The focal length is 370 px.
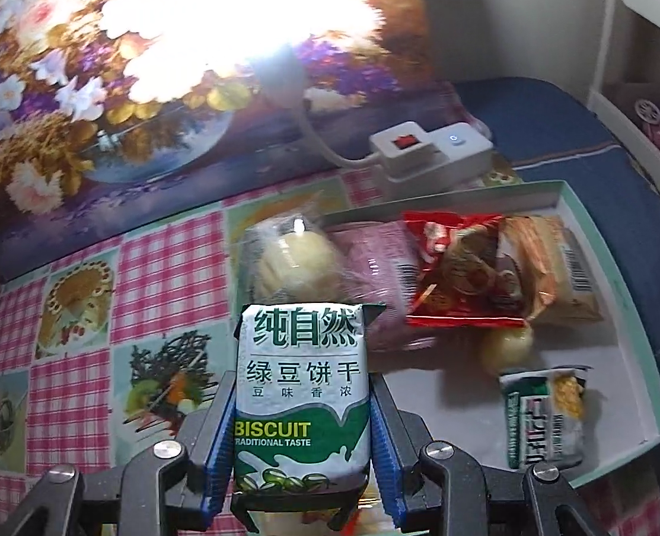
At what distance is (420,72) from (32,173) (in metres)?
0.417

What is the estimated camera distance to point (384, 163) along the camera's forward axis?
11.64 inches

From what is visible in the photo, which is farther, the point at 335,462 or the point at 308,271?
the point at 308,271

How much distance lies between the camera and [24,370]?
0.927 ft

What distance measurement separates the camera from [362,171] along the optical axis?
0.355m

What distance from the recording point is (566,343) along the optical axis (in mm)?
227

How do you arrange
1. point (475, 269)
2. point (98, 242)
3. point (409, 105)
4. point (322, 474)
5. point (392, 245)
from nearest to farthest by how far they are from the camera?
point (322, 474)
point (475, 269)
point (392, 245)
point (409, 105)
point (98, 242)

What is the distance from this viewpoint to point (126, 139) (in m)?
0.298

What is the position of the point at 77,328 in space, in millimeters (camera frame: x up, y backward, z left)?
(-60, -301, 255)

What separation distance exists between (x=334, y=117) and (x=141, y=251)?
0.776 ft

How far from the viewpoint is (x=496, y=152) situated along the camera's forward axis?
344 millimetres

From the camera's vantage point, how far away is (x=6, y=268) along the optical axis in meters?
0.353

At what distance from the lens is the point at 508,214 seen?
272mm

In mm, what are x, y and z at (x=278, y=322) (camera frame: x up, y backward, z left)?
(-17, -113, 16)

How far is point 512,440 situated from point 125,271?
0.367 m

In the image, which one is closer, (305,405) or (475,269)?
(305,405)

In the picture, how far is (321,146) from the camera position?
0.891ft

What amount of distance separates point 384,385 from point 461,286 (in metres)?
0.116

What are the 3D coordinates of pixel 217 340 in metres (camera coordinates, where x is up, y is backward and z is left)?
(-0.058, -0.275, 0.089)

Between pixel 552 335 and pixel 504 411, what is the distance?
7.0 centimetres

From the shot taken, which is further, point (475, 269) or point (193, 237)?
point (193, 237)

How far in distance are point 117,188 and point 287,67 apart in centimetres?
23.3

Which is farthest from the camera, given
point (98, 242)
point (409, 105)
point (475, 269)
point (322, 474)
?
point (98, 242)
